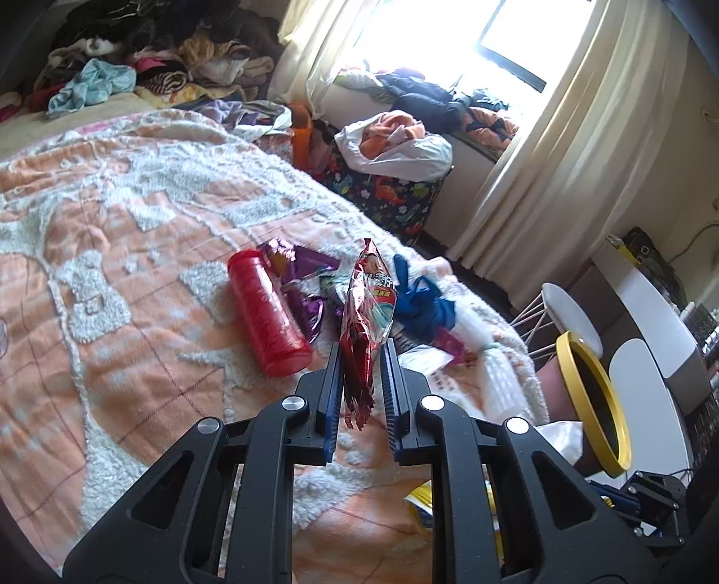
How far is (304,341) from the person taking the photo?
0.542 ft

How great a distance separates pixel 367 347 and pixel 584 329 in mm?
992

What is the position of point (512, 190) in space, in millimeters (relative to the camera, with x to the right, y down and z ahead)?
(708, -438, 1079)

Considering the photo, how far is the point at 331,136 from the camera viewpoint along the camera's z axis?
1409 millimetres

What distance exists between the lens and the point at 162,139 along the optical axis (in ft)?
1.089

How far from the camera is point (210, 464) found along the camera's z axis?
51 mm

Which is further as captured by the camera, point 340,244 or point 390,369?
point 340,244

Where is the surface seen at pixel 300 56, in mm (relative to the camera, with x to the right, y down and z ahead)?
(-334, -1320, 1158)

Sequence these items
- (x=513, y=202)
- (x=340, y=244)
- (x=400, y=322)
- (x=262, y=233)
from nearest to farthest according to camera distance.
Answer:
(x=400, y=322) → (x=262, y=233) → (x=340, y=244) → (x=513, y=202)

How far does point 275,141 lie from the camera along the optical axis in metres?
1.107

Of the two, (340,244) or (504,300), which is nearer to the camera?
(340,244)

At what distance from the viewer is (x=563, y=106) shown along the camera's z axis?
0.777m

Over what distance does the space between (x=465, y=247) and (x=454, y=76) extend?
1.440m

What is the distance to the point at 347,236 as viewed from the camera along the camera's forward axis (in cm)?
30.5

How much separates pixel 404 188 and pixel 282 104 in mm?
919

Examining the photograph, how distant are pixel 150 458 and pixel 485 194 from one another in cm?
139.2

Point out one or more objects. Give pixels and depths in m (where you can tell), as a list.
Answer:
- blue glove (425,306): 0.240 m
- curtain (562,180): 0.972 m
- bed (135,270): 0.161 m
- window (450,45)
- red canister (268,315): 0.164 m
- yellow-rimmed bin (593,404)

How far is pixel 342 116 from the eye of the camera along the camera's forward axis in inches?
56.36
